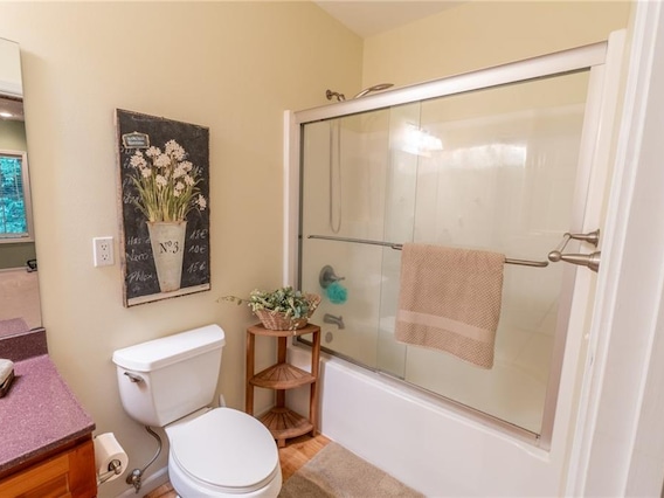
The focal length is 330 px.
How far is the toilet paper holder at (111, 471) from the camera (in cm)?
107.1
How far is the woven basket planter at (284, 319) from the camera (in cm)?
177.9
